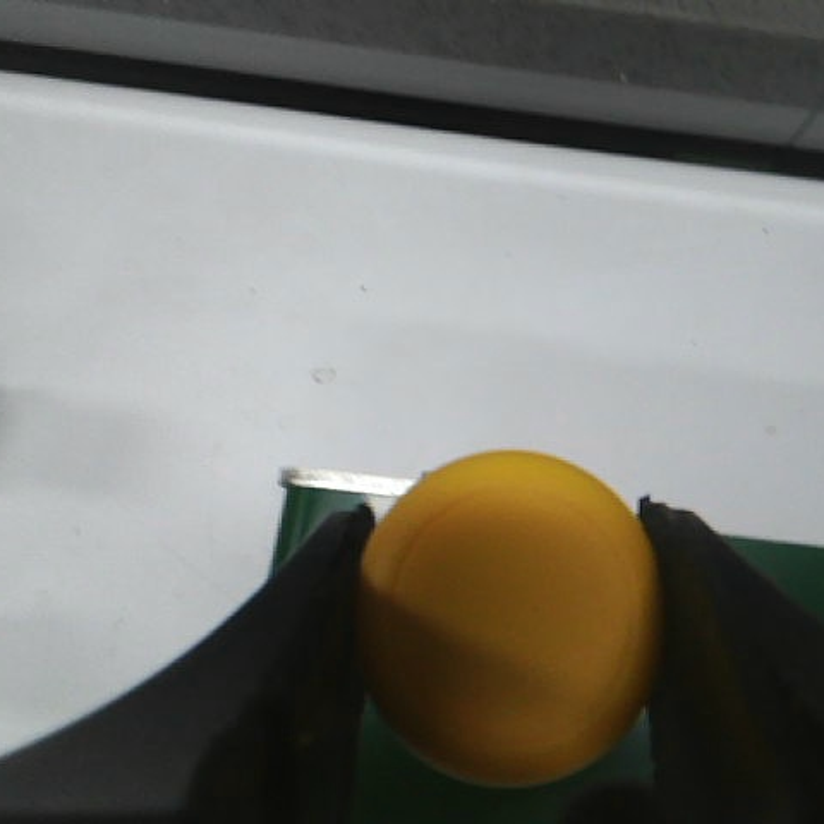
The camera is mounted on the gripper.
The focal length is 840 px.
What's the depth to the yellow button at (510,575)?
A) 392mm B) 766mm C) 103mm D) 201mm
C) 103mm
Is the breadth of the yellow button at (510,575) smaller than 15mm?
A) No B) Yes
A) No
